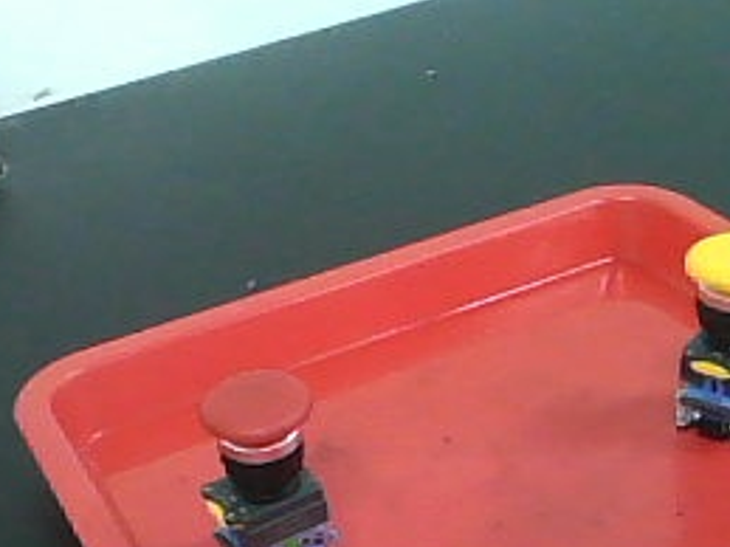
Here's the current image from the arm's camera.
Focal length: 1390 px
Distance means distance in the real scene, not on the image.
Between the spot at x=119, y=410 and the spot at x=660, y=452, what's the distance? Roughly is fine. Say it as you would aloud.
Nine inches.
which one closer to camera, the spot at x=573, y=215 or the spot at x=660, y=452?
The spot at x=660, y=452.
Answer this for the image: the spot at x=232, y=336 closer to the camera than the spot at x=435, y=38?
Yes.
